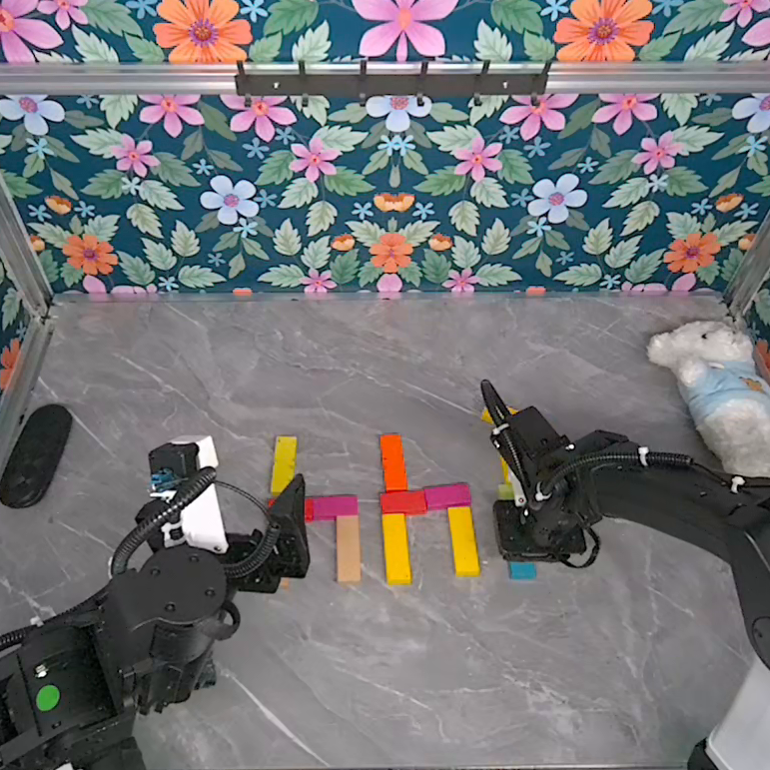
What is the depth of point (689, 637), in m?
0.877
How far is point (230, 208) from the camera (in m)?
1.130
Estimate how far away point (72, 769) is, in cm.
64.3
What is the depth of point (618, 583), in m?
0.916
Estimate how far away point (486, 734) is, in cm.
80.7
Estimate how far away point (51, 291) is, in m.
1.267
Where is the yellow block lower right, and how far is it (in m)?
(394, 528), 0.952 m
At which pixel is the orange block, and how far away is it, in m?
(393, 455), 1.026 m
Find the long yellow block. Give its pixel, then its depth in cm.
(286, 453), 102.5 cm
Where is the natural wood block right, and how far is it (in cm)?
(350, 528), 95.3 cm
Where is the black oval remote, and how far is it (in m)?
(29, 471), 0.980 m
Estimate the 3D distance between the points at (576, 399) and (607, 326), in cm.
16.2
